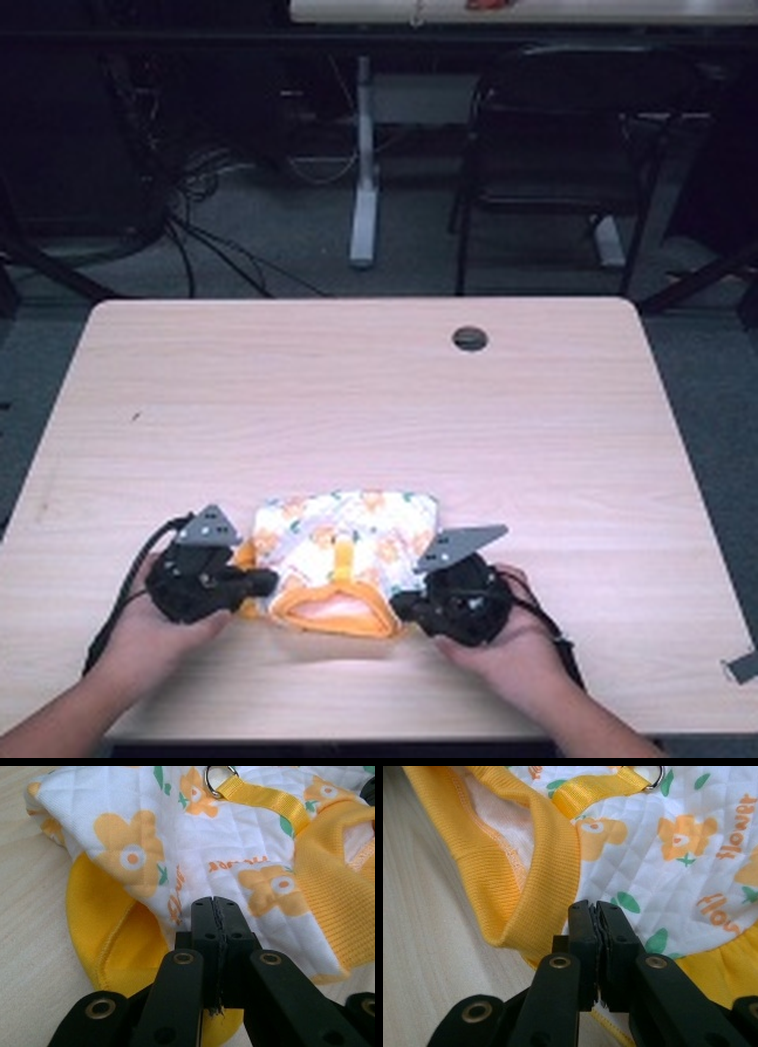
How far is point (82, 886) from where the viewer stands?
98 millimetres

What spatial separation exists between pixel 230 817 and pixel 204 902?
2.42 inches

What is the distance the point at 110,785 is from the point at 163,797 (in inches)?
0.80

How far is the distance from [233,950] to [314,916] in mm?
38

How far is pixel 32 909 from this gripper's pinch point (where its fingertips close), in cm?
8.1

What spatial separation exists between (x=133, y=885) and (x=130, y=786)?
35mm

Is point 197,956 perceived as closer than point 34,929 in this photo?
Yes

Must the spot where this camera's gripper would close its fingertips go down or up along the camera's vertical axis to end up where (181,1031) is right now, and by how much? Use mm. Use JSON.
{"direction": "down", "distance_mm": 16}

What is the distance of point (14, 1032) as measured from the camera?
0.10m

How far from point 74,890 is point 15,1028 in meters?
0.06

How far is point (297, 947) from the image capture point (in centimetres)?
8.8

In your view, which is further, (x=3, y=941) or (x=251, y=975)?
(x=3, y=941)

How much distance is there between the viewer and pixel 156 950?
0.10 metres

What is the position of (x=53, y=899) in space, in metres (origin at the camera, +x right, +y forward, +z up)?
(-0.062, 0.118, 0.003)

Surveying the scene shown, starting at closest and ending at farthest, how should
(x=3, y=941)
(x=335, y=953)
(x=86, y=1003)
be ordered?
(x=86, y=1003) → (x=335, y=953) → (x=3, y=941)

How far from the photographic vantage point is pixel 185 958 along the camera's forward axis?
72mm

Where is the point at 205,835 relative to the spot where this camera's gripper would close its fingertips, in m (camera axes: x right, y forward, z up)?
(-0.002, 0.011, 0.042)

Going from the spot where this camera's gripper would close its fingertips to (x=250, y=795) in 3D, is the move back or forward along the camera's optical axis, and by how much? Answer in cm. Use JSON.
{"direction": "forward", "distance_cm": 3.0}

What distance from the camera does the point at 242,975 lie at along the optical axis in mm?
78

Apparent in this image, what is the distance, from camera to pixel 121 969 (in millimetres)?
93

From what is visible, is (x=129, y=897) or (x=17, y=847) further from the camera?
(x=17, y=847)

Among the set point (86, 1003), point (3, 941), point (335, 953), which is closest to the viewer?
point (86, 1003)

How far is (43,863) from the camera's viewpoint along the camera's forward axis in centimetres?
12.4

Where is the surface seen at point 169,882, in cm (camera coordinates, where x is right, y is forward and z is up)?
(-0.6, 9.0, 0.8)

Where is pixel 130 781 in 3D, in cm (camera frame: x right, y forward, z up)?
(-2.0, 8.9, 4.4)

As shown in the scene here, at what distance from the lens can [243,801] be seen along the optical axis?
14.3 cm

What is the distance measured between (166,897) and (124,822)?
28 millimetres
